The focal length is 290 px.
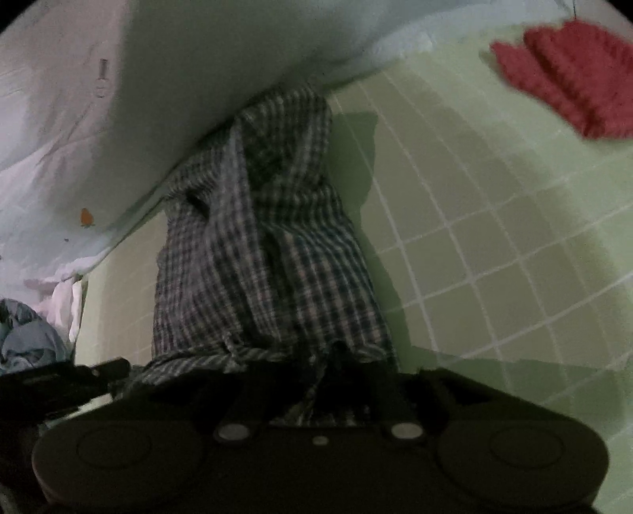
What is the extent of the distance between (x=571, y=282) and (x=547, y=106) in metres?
0.19

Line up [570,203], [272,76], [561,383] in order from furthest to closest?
[272,76]
[570,203]
[561,383]

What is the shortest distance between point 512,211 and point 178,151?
415mm

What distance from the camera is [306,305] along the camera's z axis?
0.600ft

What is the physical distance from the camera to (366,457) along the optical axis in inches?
1.89

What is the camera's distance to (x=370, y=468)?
45mm

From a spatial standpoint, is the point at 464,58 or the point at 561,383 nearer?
the point at 561,383

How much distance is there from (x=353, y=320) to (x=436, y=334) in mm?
55

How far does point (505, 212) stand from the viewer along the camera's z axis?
0.597ft

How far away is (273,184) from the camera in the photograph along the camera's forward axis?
8.43 inches

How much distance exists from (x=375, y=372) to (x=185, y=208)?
316mm

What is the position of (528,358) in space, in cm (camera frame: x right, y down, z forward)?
(12.4, 5.0, 14.1)

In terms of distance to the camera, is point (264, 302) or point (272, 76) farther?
point (272, 76)

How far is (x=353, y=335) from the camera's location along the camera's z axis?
178 millimetres

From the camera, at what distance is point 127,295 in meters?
0.39

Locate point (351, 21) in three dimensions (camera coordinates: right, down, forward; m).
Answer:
(0.037, -0.319, 0.268)

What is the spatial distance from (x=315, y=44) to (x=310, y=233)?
10.70 inches

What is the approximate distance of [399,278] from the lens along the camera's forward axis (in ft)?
0.67

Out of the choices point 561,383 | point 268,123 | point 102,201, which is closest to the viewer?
point 561,383

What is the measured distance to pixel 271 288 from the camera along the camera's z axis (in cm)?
18.5

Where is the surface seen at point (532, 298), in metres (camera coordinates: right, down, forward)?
(0.133, 0.014, 0.152)

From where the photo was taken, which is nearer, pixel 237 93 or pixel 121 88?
pixel 121 88

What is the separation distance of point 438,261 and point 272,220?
122mm
